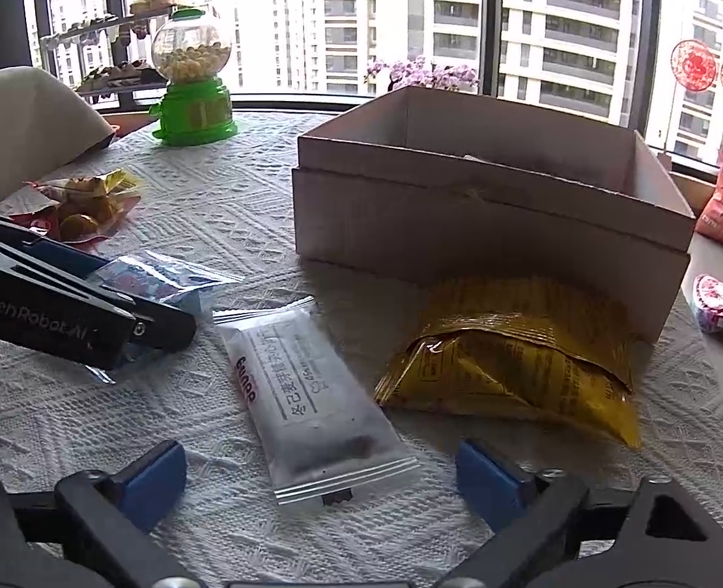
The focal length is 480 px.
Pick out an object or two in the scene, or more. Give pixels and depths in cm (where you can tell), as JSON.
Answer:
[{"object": "clear-wrapped bar", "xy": [314, 401]}, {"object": "yellow bag", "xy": [509, 349], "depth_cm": 16.9}, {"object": "white tablecloth", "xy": [21, 414], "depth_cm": 16.0}, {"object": "open pink box", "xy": [490, 219], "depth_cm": 21.5}]

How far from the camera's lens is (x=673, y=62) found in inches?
62.88

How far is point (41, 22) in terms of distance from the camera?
2270 millimetres

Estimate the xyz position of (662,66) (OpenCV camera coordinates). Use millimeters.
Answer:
(1304, -992, 1632)

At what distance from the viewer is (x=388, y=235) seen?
0.239 m

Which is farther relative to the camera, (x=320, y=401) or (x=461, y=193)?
(x=461, y=193)

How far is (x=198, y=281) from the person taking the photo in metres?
0.231

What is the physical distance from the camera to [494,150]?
371 mm

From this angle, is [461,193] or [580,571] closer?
[580,571]

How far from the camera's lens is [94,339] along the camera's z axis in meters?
0.143

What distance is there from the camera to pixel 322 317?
222 millimetres

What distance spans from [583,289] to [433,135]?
221 millimetres

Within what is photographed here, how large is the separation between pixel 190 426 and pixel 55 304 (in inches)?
2.63

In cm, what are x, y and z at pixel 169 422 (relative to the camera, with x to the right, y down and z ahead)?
(-7.1, 4.7, 16.5)

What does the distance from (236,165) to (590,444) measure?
351 millimetres

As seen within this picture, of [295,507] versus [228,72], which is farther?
[228,72]

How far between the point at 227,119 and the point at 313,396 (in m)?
0.409

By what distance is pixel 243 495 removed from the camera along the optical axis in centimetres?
14.2
